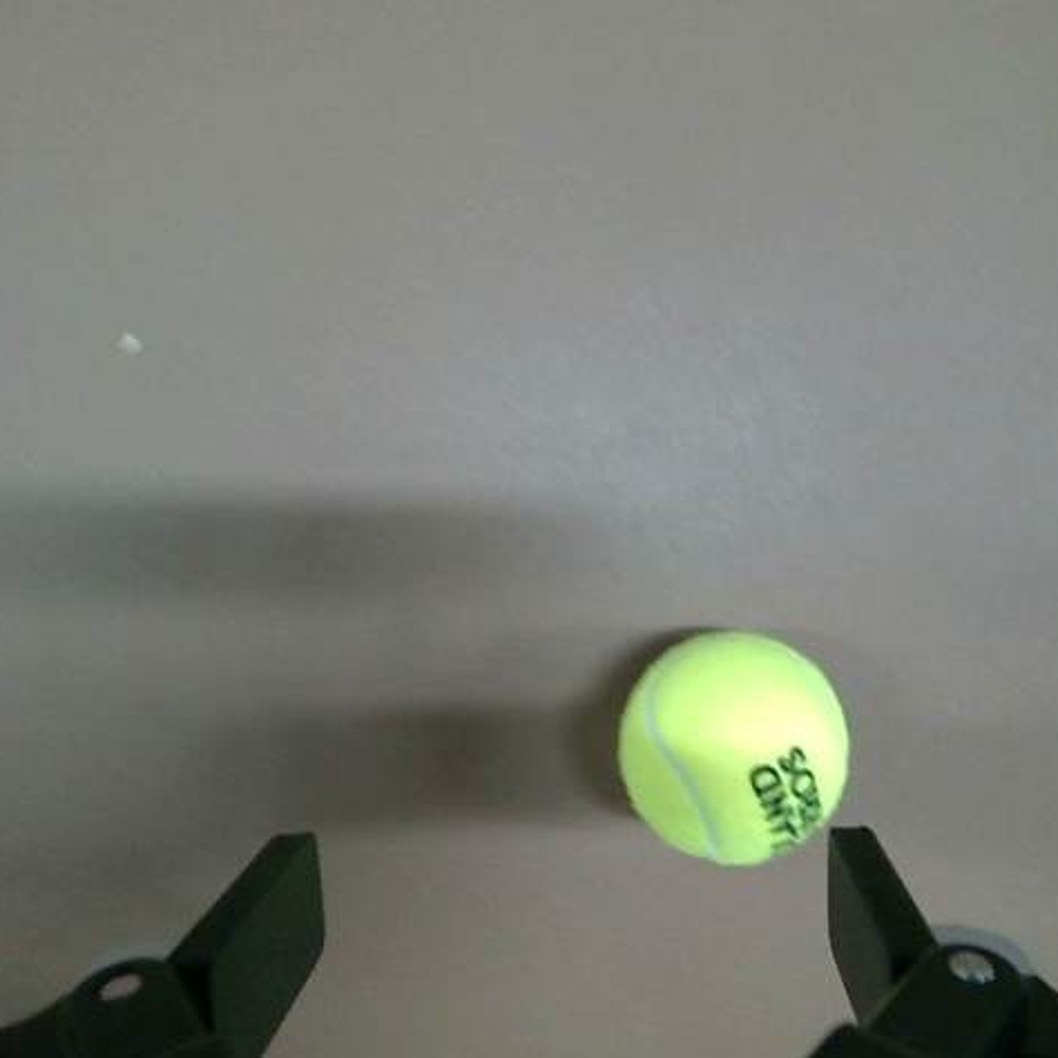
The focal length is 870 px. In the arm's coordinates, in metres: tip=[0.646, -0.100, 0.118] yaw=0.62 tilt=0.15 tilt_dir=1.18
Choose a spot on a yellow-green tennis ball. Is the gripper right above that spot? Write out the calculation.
Yellow-green tennis ball: pixel (733, 742)
Where the gripper would land: (548, 708)
Error right in the picture ~ 0.046 m
Error up in the picture ~ 0.003 m
Picture right, in the arm's axes = (cos(yaw), sin(yaw)) = (cos(0.62), sin(0.62)) = (0.814, 0.581)
Picture up, in the arm's axes = (-sin(yaw), cos(yaw)) = (-0.581, 0.814)
Move = error right * picture right + error up * picture up = 0.046 * (0.814, 0.581) + 0.003 * (-0.581, 0.814) = (0.036, 0.029) m
New position = tip + move = (0.646, -0.100) + (0.036, 0.029) = (0.682, -0.071) m
Distance to move = sqrt(0.036**2 + 0.029**2) = 0.046 m
Lined up (within 0.02 m)? 0.046 >= 0.02, so no
